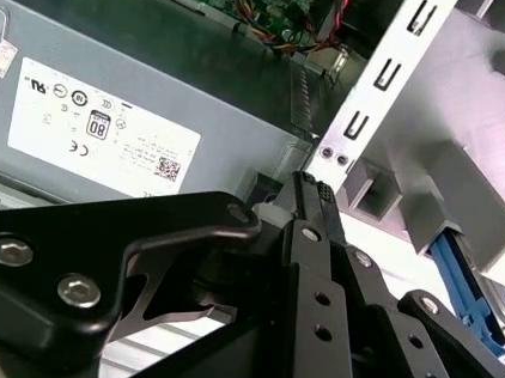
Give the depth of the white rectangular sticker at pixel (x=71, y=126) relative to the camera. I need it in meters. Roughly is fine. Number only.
0.20
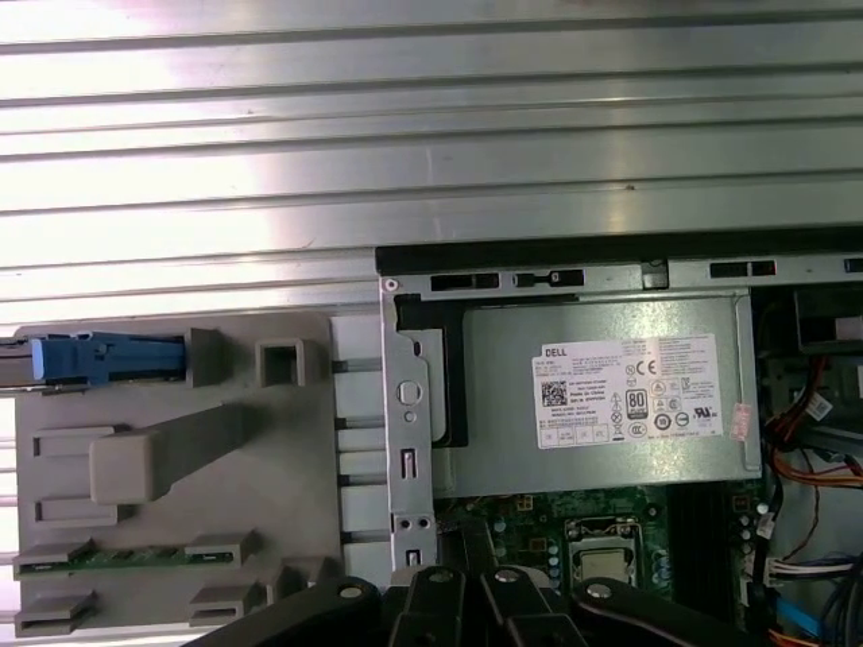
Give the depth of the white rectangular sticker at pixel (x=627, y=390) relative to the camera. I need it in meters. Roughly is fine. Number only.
0.22
